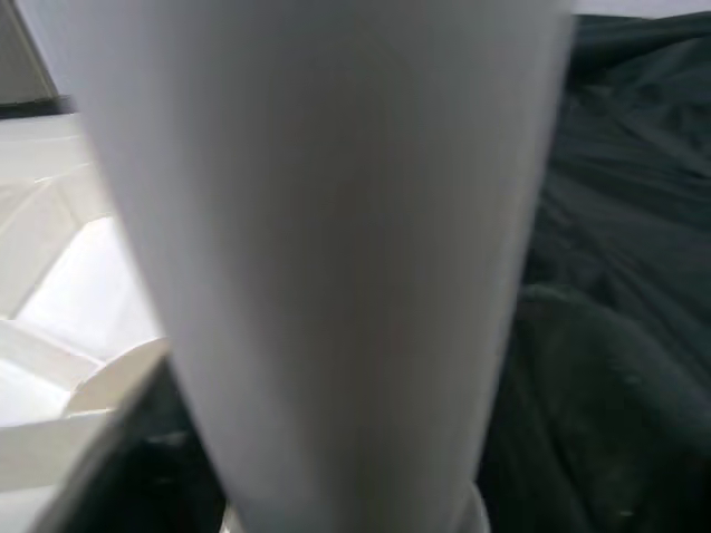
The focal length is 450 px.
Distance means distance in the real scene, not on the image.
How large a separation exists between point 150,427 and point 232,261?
0.028 m

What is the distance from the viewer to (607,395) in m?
0.062

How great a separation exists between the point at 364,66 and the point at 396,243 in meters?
0.017

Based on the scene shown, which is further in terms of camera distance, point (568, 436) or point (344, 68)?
point (568, 436)

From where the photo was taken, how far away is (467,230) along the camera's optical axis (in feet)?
0.164

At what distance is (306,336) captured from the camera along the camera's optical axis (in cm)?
5.3

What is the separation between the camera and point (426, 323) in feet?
0.172

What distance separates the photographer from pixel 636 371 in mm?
60

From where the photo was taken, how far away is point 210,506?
6.3cm

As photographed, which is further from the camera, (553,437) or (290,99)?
(553,437)

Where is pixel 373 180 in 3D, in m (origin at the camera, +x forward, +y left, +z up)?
(0.044, -0.002, 0.008)

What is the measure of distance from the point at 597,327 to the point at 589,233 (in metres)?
0.271

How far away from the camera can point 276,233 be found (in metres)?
0.047

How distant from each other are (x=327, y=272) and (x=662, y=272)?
0.940 ft

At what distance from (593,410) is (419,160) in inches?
1.76

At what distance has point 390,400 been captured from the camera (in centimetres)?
5.7

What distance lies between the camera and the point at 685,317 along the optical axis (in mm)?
234

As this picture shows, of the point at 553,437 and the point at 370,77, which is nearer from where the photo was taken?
the point at 370,77

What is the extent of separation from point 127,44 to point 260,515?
6.1cm

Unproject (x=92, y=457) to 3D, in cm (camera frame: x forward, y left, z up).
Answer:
(5.7, 3.3, -2.4)

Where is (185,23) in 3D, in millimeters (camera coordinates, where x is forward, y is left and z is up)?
(39, 15, 21)
